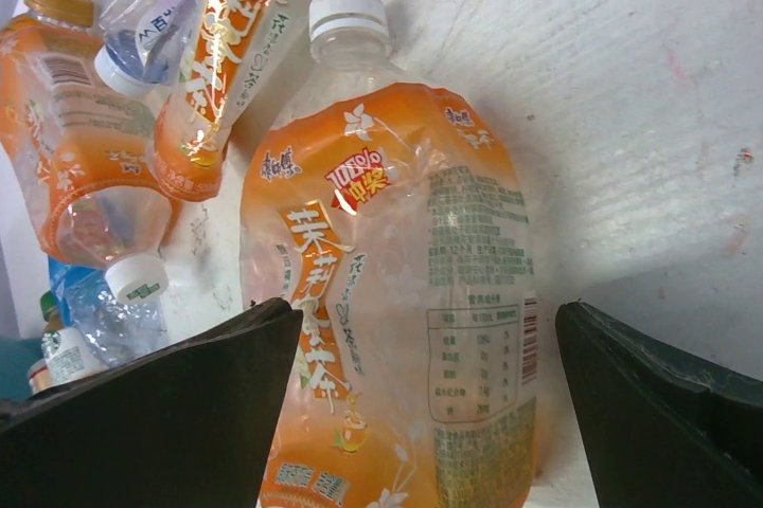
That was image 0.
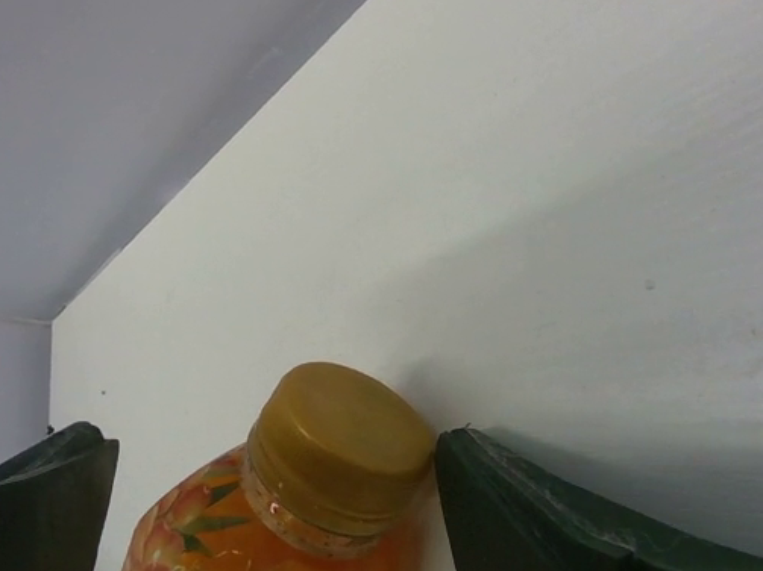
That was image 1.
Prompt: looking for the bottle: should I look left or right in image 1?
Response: left

